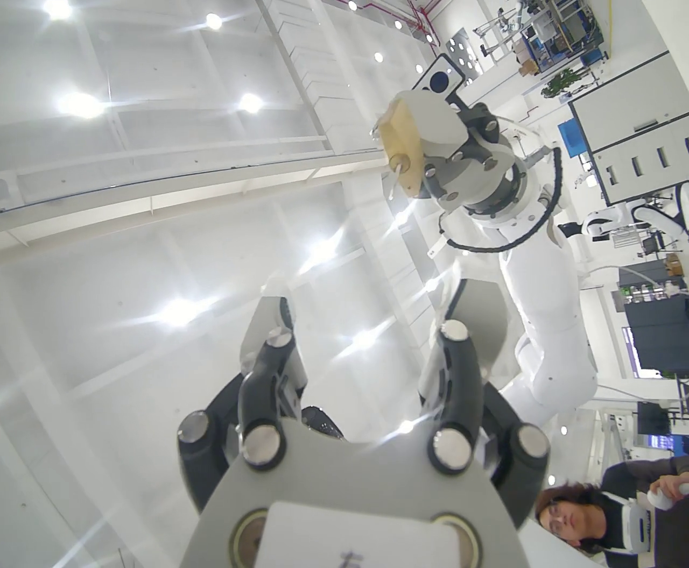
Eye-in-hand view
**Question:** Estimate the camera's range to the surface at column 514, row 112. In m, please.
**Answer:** Approximately 4.578 m.

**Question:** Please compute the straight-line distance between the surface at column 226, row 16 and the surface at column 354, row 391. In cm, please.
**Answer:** Around 499.8 cm.

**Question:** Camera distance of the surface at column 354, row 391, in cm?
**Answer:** About 322.7 cm from the camera.

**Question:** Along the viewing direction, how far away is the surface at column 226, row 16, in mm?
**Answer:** That's 3023 mm.

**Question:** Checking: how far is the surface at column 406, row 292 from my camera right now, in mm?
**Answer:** About 3945 mm from the camera.

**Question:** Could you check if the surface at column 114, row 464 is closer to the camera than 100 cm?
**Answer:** no

